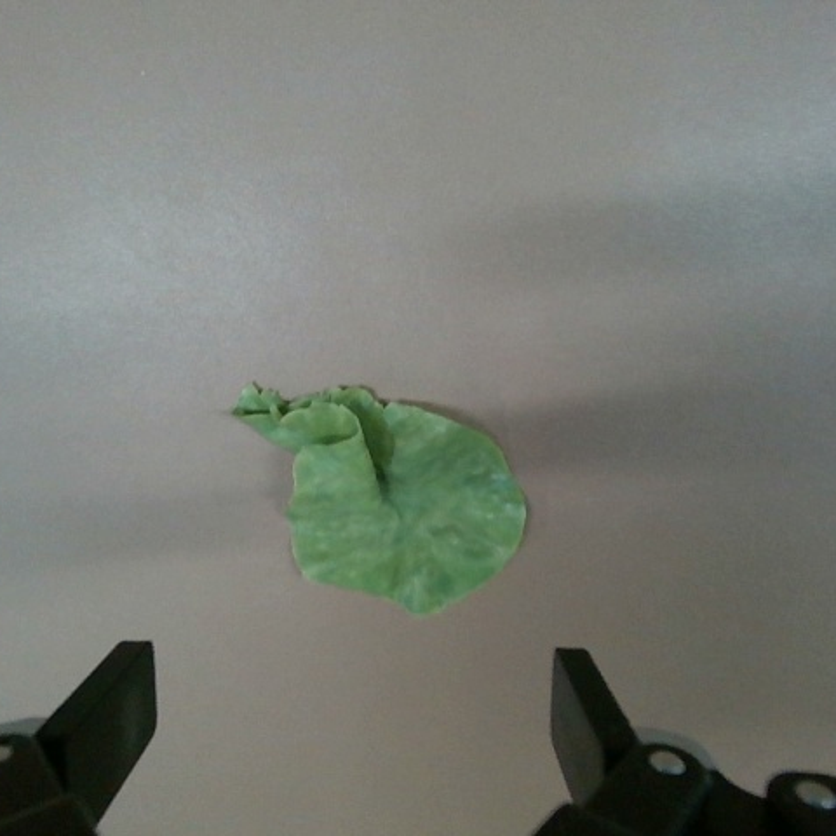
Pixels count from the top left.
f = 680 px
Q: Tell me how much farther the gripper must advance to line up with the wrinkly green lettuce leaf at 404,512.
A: 16.6 cm
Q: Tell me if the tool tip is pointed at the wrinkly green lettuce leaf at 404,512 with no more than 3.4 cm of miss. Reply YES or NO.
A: YES
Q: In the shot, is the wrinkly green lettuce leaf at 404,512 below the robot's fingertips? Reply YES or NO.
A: NO
